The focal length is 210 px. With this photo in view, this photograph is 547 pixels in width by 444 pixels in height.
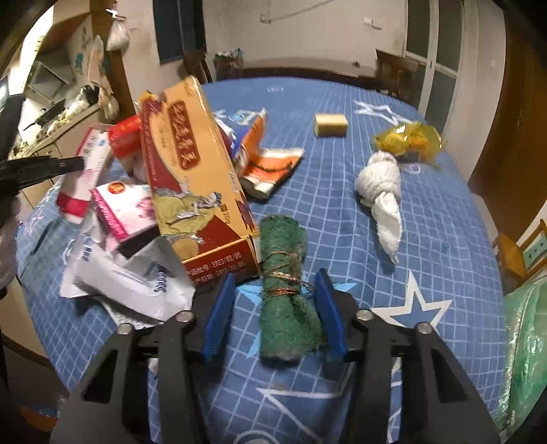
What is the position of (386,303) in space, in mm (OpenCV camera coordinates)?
(70, 49, 114)

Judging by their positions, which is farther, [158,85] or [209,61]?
[209,61]

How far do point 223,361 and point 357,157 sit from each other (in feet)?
0.812

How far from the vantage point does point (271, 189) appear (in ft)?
0.574

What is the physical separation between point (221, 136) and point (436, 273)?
19.2cm

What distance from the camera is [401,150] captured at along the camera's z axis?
215 millimetres

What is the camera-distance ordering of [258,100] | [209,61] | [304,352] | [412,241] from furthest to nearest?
[209,61], [258,100], [412,241], [304,352]

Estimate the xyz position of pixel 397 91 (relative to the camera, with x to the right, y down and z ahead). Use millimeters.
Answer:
(1113, -1253, 1396)

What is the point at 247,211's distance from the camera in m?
0.131

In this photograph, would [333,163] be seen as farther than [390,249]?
Yes

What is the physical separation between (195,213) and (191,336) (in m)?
0.072

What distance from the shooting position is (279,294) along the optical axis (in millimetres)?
105

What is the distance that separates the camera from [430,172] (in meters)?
0.214

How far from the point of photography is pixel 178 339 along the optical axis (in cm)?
6.2

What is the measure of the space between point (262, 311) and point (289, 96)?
46.3 cm

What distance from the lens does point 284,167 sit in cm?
19.5

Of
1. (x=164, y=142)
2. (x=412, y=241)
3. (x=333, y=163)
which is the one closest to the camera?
(x=164, y=142)

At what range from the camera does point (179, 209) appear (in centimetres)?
11.6

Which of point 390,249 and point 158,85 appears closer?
point 390,249

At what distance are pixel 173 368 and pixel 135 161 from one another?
0.665 ft

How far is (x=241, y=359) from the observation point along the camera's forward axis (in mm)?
97

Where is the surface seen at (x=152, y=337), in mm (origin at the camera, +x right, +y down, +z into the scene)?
(-50, 45, 65)

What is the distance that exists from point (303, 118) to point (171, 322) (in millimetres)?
342
